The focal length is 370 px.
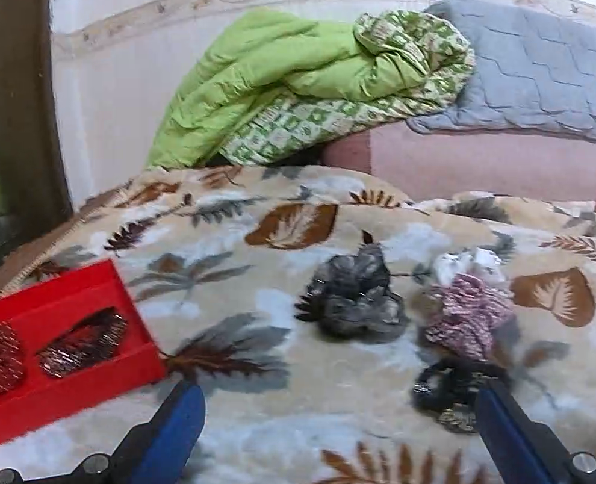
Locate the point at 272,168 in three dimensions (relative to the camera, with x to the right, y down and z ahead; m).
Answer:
(-0.054, -0.150, 0.748)

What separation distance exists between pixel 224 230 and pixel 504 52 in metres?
0.698

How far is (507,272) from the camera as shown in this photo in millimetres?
423

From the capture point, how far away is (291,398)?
265 millimetres

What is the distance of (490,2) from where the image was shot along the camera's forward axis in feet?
2.270

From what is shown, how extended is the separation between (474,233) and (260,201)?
1.137 feet

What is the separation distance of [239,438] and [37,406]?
17.5 cm

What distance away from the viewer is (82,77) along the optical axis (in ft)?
3.301

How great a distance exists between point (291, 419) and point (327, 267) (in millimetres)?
168

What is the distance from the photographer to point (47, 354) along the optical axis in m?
0.271

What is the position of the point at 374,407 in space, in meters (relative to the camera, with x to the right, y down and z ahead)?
(0.055, 0.123, 0.251)

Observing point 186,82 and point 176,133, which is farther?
point 186,82

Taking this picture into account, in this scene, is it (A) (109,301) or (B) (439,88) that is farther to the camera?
(B) (439,88)

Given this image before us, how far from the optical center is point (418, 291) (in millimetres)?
406

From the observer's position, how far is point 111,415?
24.5cm

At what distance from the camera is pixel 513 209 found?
1.959ft

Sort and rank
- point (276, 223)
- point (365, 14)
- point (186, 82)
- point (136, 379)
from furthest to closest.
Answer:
point (186, 82) > point (365, 14) > point (276, 223) > point (136, 379)
